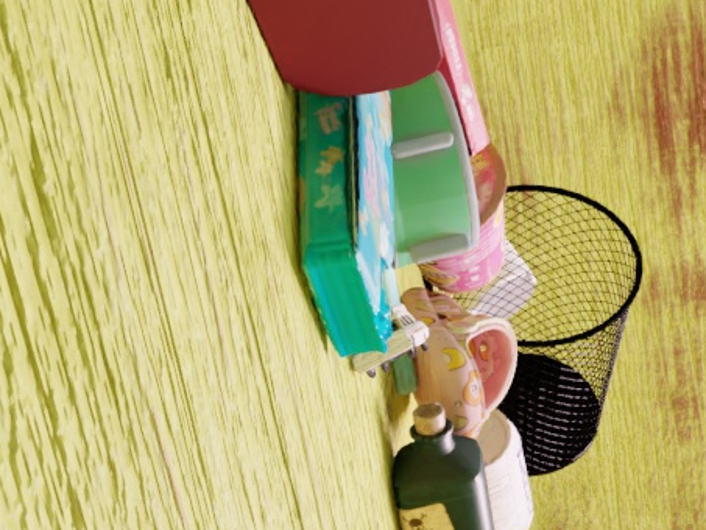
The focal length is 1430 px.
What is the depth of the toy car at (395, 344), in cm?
88.3
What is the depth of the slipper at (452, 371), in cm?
106.1
